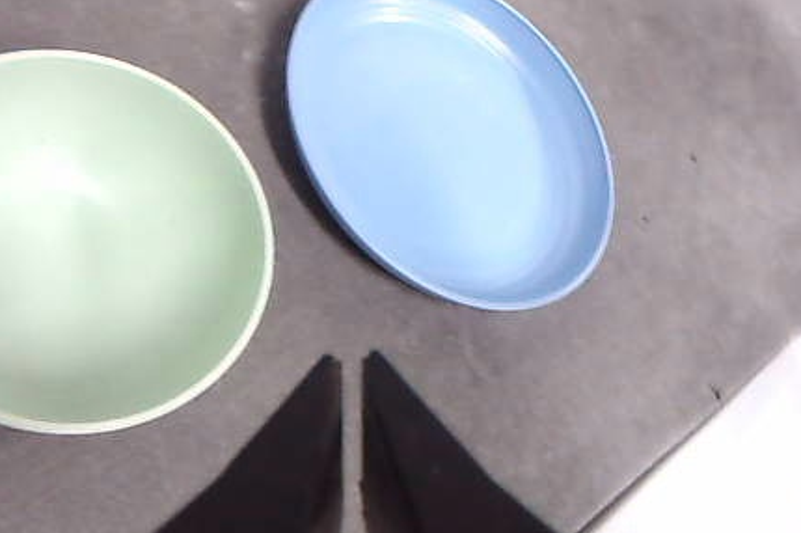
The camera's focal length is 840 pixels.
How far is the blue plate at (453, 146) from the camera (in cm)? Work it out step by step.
Actual span ≈ 19.8 cm
Edge pixels: (311, 0), (587, 276)
Span in the image = √((587 − 311)² + (276 − 0)²) = 390 px
Distance = focal length × actual span ÷ span in the image = 840 × 19.8 ÷ 390 = 42.6 cm
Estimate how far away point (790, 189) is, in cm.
60.3
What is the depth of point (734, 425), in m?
0.47
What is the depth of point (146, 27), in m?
0.40
